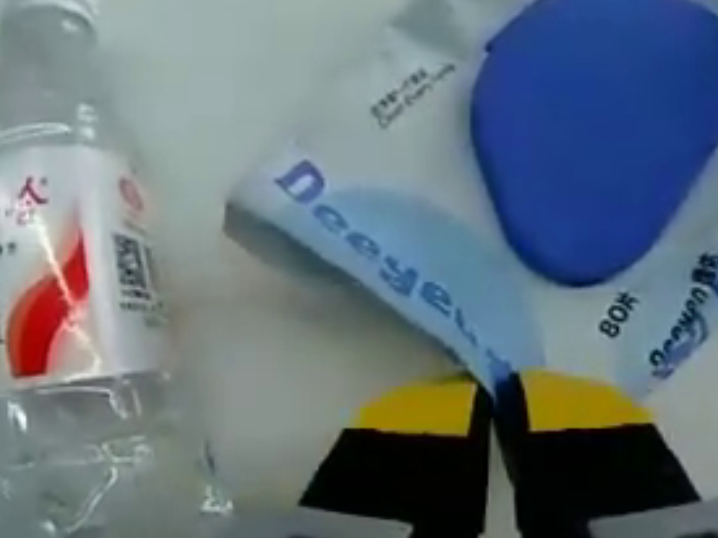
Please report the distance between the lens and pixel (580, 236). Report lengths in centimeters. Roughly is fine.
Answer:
Its depth is about 13 centimeters.
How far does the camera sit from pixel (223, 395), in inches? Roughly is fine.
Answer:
I'd estimate 6 inches.
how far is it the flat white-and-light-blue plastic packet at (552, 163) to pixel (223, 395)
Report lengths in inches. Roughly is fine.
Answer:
4 inches or so.
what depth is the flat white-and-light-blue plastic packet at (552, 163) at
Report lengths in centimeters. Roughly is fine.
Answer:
The flat white-and-light-blue plastic packet at (552, 163) sits about 14 centimeters away.
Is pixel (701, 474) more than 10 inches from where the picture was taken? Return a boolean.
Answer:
False
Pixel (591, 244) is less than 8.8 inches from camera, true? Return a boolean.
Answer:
True
